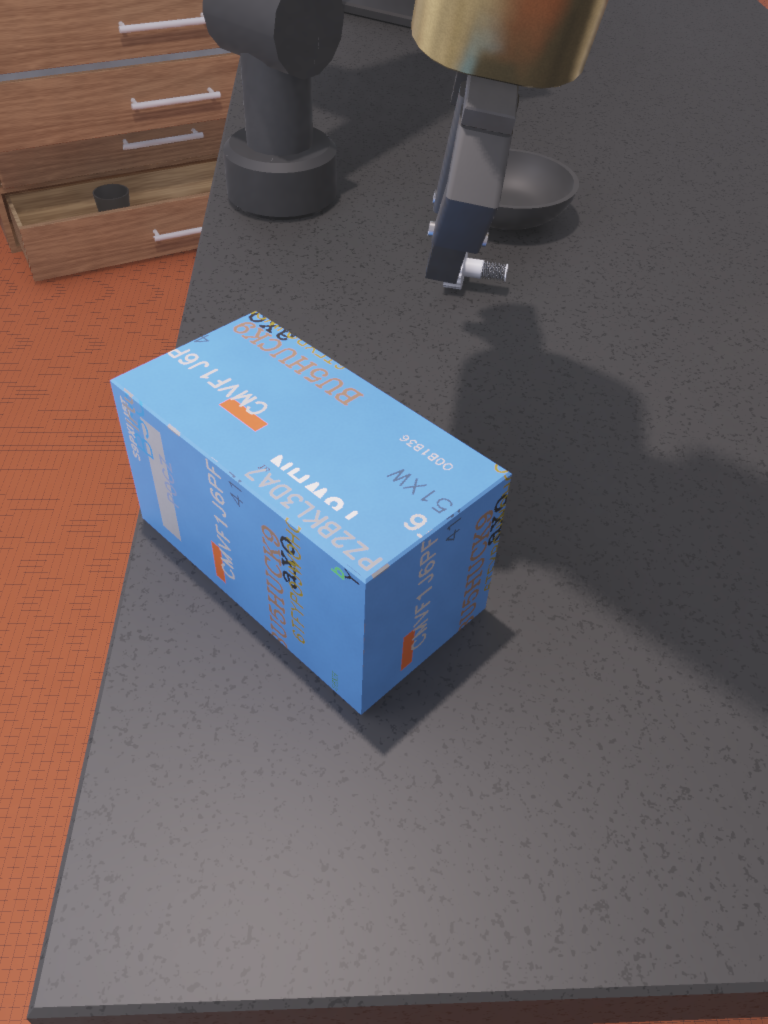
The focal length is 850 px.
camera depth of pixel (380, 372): 416 millimeters
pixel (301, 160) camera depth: 499 millimeters
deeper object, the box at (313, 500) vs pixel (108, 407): pixel (108, 407)
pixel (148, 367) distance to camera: 297 millimeters
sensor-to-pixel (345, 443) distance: 273 millimeters
